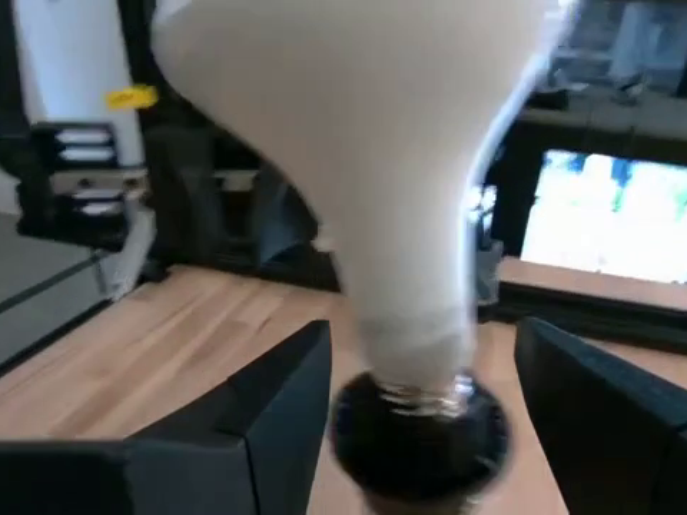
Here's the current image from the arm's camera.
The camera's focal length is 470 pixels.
Input: Looking at this photo, what's the depth of point <515, 273>?
A. 409 millimeters B. 169 millimeters C. 263 millimeters D. 636 millimeters
Output: D
Input: Which sits closer to the camera, point <656, 150> or point <329, 459>, in this frame?
A. point <329, 459> B. point <656, 150>
Output: A
Input: how far point <633, 245> from point <683, 79>
A. 2981 millimeters B. 1021 millimeters C. 5093 millimeters D. 1745 millimeters
Output: D
Input: Along the viewing direction, how far away is point <168, 219>?
A. 54 millimeters B. 141 millimeters C. 87 millimeters D. 226 millimeters
Output: D
Input: how far point <168, 219> from point <501, 156>
A. 1484 millimeters B. 7143 millimeters C. 3255 millimeters D. 676 millimeters
Output: D
